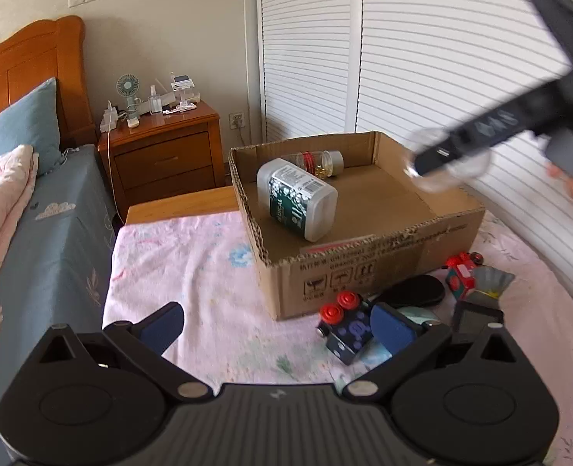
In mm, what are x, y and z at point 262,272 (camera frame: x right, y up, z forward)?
(-20, -32, 233)

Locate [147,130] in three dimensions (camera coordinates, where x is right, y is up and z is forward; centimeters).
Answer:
(-50.3, 37.6, 91.5)

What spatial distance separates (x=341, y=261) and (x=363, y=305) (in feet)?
0.155

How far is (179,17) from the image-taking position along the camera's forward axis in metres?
1.012

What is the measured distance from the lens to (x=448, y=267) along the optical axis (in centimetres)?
28.7

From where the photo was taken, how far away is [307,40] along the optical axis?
2.938 feet

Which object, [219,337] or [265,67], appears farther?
[265,67]

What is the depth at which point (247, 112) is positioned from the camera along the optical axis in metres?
1.487

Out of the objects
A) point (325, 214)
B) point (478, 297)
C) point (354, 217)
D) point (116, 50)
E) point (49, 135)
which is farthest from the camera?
point (116, 50)

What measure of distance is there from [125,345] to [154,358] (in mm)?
13

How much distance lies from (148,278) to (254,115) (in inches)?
54.76

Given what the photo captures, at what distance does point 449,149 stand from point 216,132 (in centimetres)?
103.8

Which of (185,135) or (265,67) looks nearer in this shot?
(185,135)

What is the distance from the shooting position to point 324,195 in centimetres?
28.0

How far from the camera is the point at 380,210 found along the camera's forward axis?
0.369 meters

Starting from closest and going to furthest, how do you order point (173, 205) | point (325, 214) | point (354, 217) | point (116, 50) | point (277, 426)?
point (277, 426) → point (325, 214) → point (354, 217) → point (173, 205) → point (116, 50)

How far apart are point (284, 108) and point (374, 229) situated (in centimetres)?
109.2

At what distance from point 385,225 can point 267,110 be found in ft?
4.162

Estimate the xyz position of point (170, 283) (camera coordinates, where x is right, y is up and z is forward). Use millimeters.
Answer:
(-126, -56, 294)

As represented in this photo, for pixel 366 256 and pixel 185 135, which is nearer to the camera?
pixel 366 256

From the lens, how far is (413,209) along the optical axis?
1.200 feet

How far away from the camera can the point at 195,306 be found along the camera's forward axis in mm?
272

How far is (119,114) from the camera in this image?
1049 millimetres
